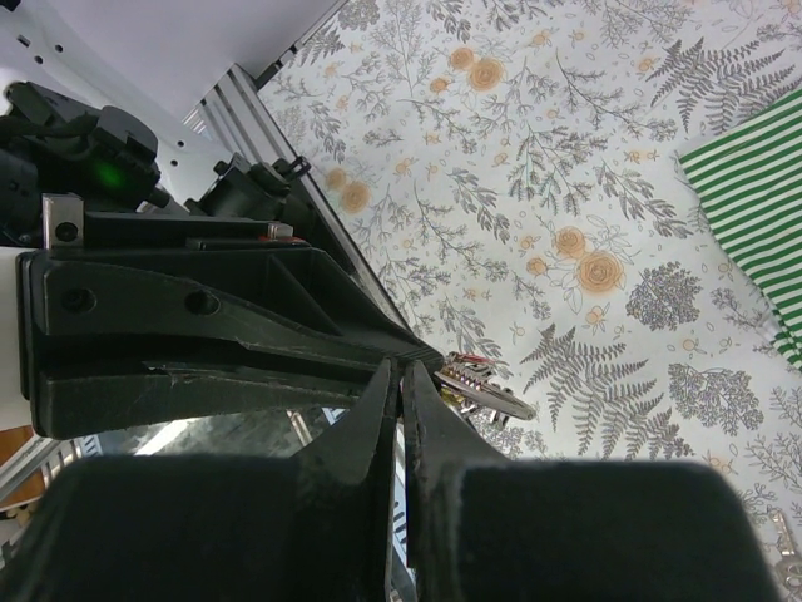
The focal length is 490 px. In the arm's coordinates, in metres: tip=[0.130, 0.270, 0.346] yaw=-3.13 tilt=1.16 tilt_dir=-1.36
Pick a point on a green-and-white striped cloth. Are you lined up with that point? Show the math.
Green-and-white striped cloth: pixel (752, 190)
Where the gripper would land if lowered vertically: (561, 407)
Error right in the image: about 0.168 m
Error up in the image: about 0.172 m
Image right, in the arm's axes = (cos(yaw), sin(yaw)) = (cos(-3.13), sin(-3.13)) = (-1.000, -0.012)
Image up, in the arm's axes = (-sin(yaw), cos(yaw)) = (0.012, -1.000)
Move = error right * image right + error up * image up = 0.168 * (-1.000, -0.012) + 0.172 * (0.012, -1.000) = (-0.166, -0.174) m
Target = tip + move = (0.130, 0.270) + (-0.166, -0.174) = (-0.036, 0.096) m
Distance to move = sqrt((-0.166)^2 + (-0.174)^2) = 0.240 m
Lined up (within 0.02 m)? 0.240 >= 0.02, so no
